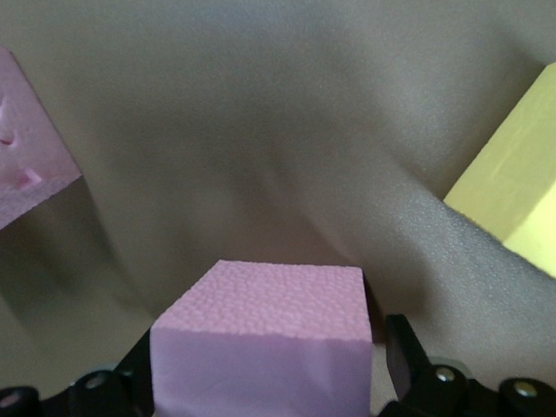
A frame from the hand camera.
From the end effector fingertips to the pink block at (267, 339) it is 7.5 centimeters.
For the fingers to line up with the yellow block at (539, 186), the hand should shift 6.6 centimeters right.
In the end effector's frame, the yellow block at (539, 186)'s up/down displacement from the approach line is 6.8 centimeters up.
